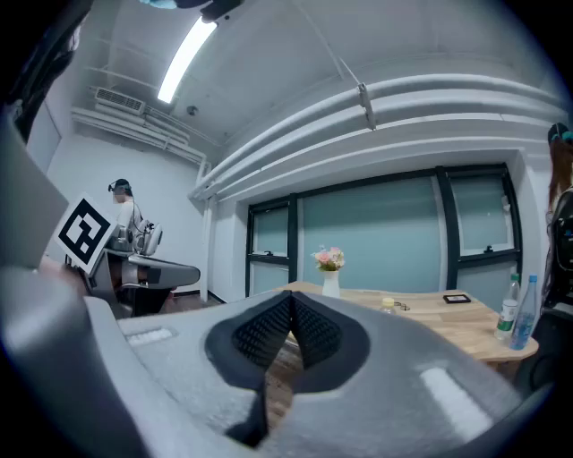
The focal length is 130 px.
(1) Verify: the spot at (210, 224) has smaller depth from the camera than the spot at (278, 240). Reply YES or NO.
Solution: NO
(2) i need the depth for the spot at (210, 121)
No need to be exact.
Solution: about 2.0 m
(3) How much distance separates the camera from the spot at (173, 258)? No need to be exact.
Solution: about 2.1 m
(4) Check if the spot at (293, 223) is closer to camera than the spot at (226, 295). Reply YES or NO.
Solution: YES
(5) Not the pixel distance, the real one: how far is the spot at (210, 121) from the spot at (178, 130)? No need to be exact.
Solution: about 0.6 m
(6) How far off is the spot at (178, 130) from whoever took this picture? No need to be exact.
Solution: about 1.8 m
